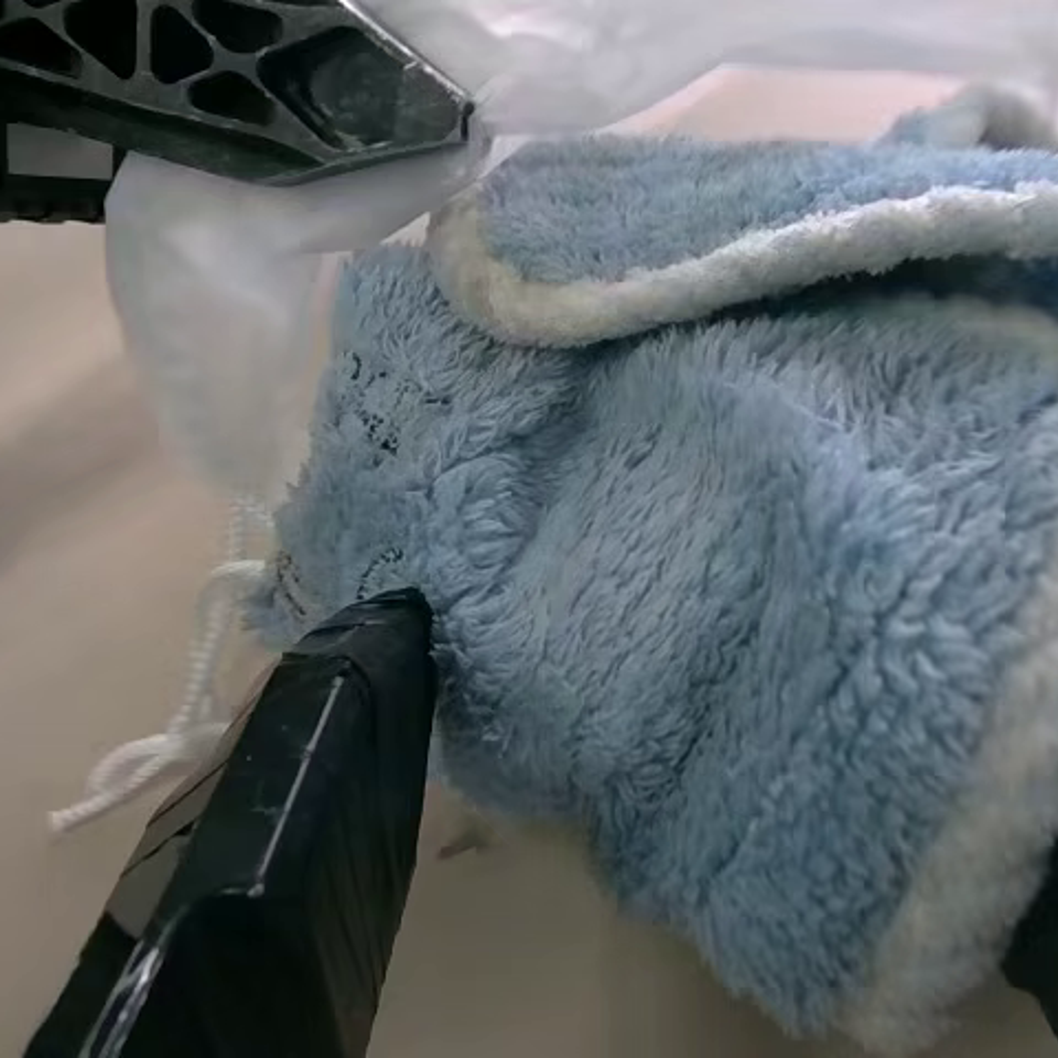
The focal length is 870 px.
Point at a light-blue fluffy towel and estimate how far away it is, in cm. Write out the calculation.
Position in the image: (765, 457)
Opposite edges: (563, 819), (1053, 155)
Apparent size = √((1053 - 563)² + (819 - 155)²) = 825 px
Actual size ≈ 7.4 cm
Depth = focal length × actual size / apparent size = 870 × 7.4 / 825 = 7.8 cm
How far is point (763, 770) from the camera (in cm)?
6.6
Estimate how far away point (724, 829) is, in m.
0.070
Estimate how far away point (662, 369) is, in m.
0.086
